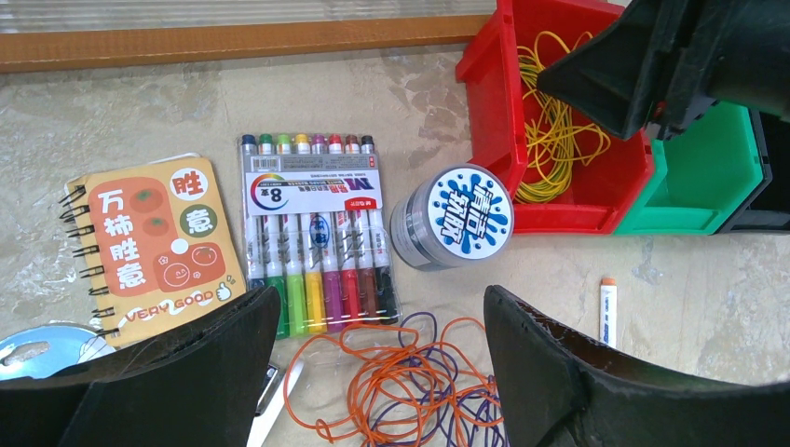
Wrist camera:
Prompt: If a sideways scanning beam hits the marker pack located at (317,251) after the orange notebook located at (146,211), is it travelling toward the left or right?
Response: right

Prompt: Moving leftward in the image from the orange notebook located at (146,211), is the gripper heading toward or away from the marker pack located at (317,251)?
Response: away from

